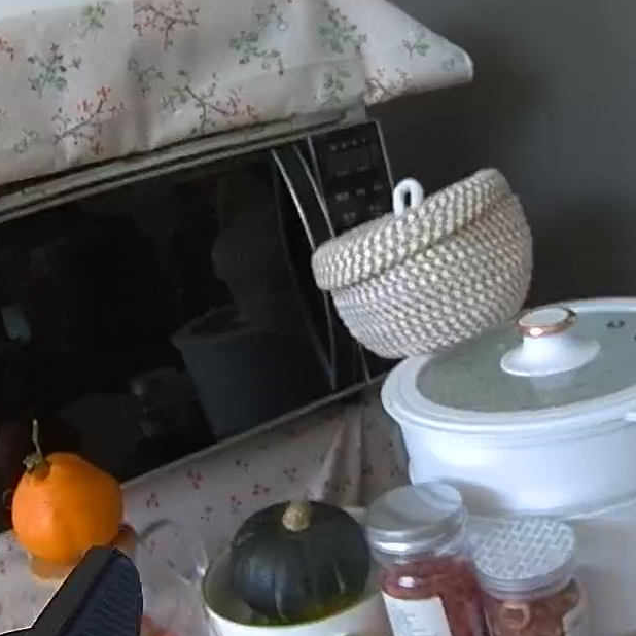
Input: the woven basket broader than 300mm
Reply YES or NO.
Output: NO
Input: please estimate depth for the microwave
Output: 611mm
